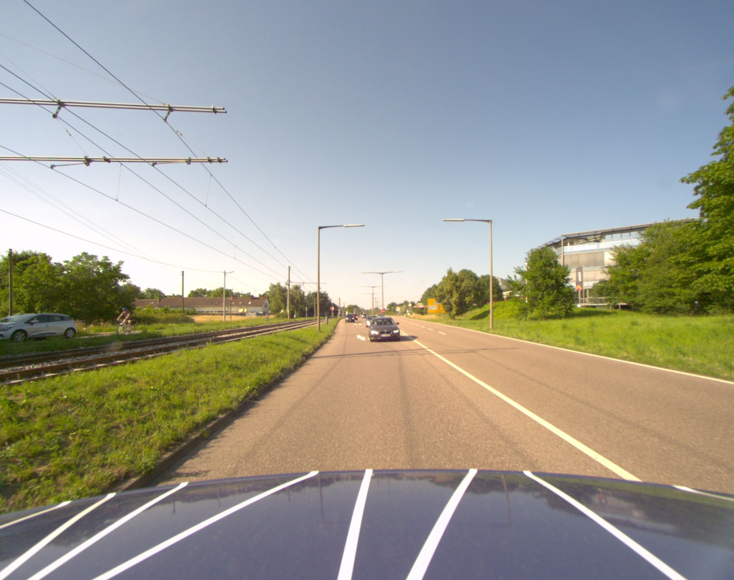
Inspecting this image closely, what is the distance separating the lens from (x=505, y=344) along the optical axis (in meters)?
14.7

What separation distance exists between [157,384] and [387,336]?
14.0 meters

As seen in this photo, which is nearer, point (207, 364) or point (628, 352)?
point (207, 364)

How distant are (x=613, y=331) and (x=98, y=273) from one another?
45.9 metres

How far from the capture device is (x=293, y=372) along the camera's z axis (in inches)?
355

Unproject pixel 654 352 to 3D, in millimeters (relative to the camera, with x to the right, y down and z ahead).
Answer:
(9782, 2151, 10215)

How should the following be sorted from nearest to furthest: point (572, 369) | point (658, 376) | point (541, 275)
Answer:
point (658, 376) → point (572, 369) → point (541, 275)

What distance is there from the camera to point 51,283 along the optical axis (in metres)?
31.0

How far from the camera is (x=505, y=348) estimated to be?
13.4 m

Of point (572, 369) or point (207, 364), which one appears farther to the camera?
point (572, 369)

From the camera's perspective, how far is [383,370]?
30.1 feet

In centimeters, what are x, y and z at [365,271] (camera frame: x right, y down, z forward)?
(-8, -301, 5407)

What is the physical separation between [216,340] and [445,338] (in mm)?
13148

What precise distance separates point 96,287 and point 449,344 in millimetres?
42792

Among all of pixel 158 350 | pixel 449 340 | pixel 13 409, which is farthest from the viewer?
pixel 449 340

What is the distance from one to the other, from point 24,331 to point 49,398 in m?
16.6

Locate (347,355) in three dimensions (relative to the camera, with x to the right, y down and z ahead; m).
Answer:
(-0.80, 2.85, 13.15)

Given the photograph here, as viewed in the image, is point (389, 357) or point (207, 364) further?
point (389, 357)

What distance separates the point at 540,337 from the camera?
52.0 feet

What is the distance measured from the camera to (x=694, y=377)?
691 cm

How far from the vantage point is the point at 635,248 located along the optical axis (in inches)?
1698

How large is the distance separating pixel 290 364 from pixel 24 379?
5.77m

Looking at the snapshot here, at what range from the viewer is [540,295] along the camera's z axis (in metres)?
38.5
